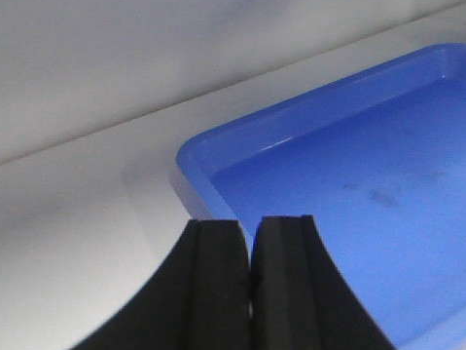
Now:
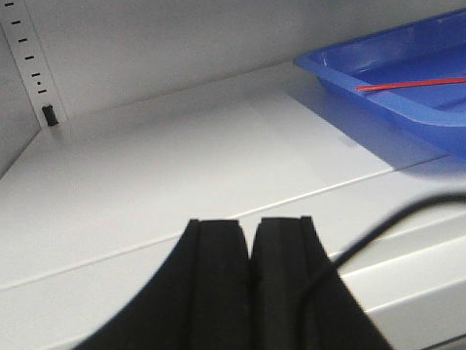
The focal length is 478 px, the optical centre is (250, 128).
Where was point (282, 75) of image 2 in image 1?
[162, 138]
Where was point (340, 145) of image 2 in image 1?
hidden
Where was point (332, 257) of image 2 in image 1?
out of view
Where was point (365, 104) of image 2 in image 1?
hidden
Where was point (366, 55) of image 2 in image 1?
[247, 138]
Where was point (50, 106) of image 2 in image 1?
out of view
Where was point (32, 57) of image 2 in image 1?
out of view
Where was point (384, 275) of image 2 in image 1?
out of view
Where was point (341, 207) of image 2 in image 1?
out of view
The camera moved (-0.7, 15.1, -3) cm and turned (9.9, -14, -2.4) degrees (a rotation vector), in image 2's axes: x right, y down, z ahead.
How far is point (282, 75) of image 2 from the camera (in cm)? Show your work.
In image 1: (162, 138)
Lens distortion: small
Corrected for the turn = (162, 138) rotated by (-9.9, 14, 2.4) degrees = (277, 220)
Shift in y = 220 - 75 = 145 px
Pixels from centre = 220 - 128 = 92 px
Depth = (focal length · move down - pixels from centre · move ahead) / shift = (478 · 15.1 - 92 · (-3)) / 145 = (7217.8 - (-276)) / 145 = 7493.8 / 145 = 51.7 cm
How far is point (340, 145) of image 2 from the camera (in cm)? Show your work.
In image 1: hidden, so can't triangulate
Depth ≈ 29.8 cm
